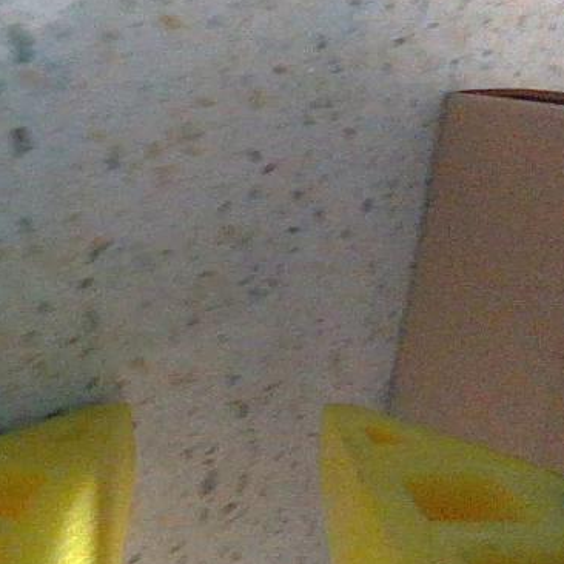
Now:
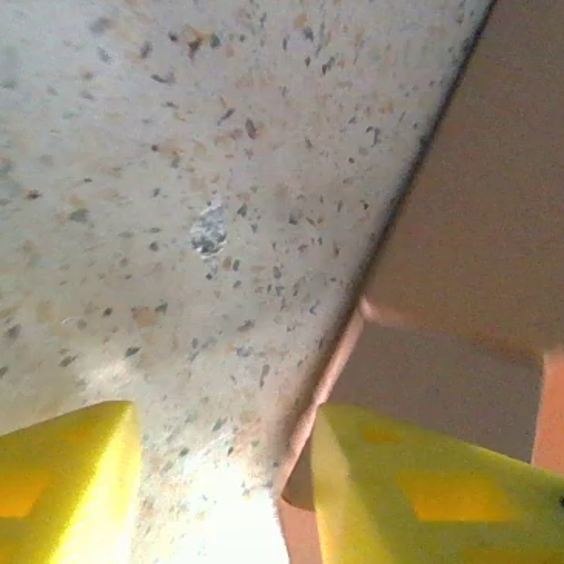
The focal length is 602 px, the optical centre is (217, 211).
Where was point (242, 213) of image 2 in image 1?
out of view
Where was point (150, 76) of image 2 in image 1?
out of view
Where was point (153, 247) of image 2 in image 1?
out of view
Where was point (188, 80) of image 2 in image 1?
out of view
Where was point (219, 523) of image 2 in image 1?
out of view
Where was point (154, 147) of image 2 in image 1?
out of view
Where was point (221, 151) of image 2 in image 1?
out of view
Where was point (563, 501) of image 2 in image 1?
on the gripper
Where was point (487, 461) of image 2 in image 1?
on the gripper
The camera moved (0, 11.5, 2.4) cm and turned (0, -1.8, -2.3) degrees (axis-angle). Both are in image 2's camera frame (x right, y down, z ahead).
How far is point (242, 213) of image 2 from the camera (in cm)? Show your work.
In image 1: out of view, so can't triangulate
Depth ≈ 11.1 cm
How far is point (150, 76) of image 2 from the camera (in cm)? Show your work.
In image 1: out of view, so can't triangulate
Depth ≈ 9.2 cm
